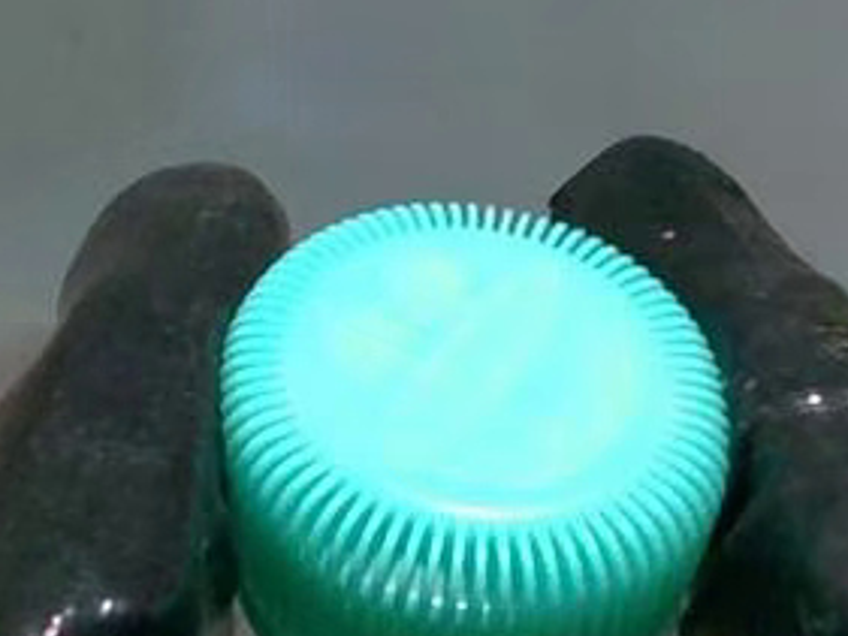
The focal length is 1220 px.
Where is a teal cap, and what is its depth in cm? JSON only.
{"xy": [472, 402], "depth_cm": 6.5}
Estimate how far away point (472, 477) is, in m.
0.062
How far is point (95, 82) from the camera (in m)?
0.205
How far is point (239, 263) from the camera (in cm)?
7.6
